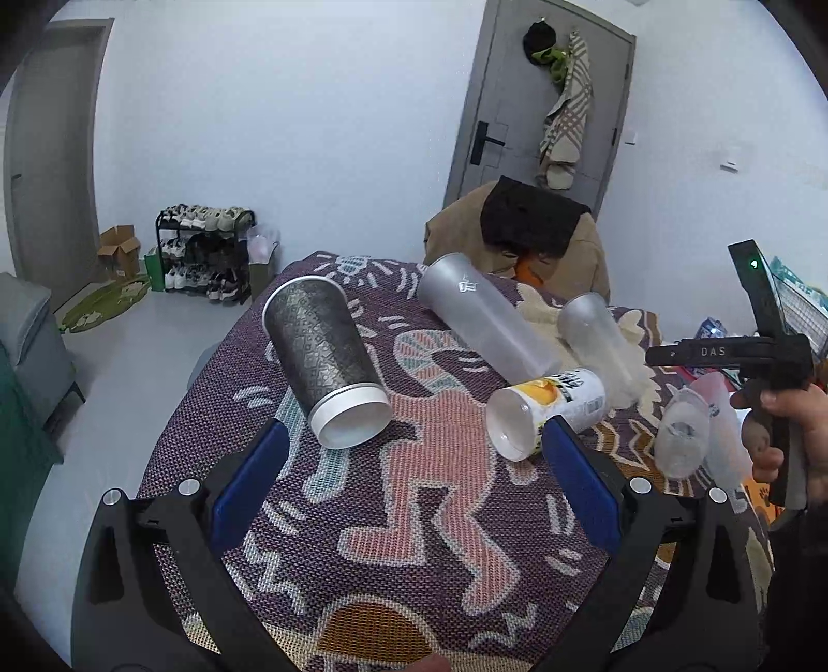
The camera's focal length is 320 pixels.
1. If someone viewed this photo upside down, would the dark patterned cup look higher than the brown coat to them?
Yes.
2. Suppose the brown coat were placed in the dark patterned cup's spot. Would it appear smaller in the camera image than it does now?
No.
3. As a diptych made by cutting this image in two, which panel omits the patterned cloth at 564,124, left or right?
Left.
